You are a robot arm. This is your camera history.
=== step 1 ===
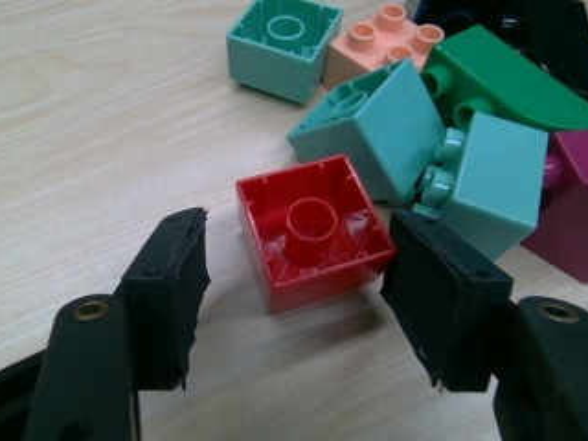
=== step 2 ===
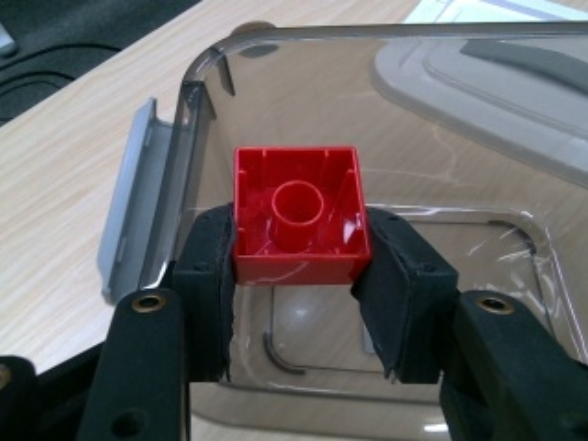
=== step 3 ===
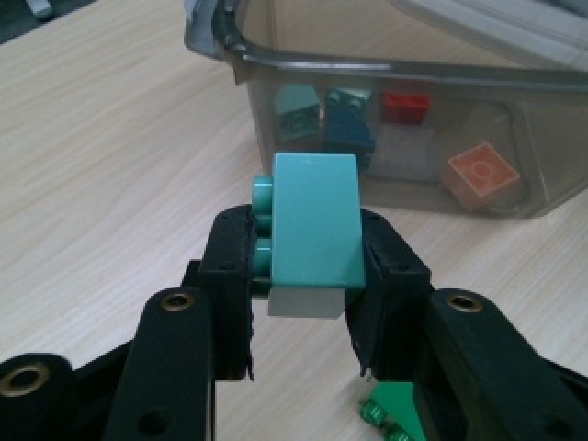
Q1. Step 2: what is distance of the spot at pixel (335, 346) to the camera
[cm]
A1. 24.1 cm.

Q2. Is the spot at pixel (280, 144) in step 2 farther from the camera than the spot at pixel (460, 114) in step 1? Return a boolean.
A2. True

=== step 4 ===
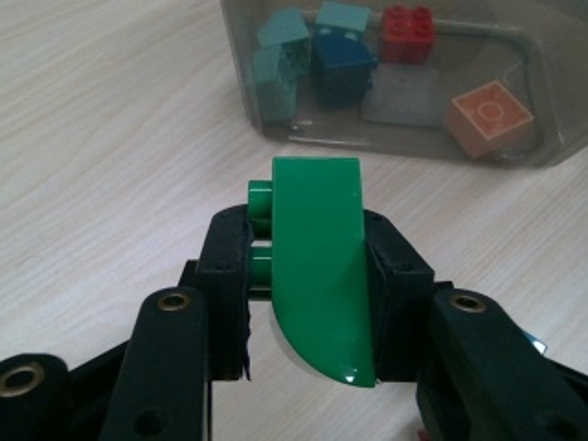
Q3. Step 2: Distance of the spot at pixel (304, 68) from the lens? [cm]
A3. 19.3 cm.

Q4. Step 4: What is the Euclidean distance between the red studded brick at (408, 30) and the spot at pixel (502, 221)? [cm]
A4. 13.8 cm.

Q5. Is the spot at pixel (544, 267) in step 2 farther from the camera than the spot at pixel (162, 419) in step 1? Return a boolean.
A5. True

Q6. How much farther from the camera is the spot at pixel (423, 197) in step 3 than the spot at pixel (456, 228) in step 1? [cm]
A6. 16.5 cm.

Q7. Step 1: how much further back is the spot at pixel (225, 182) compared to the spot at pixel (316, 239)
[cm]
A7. 4.5 cm.

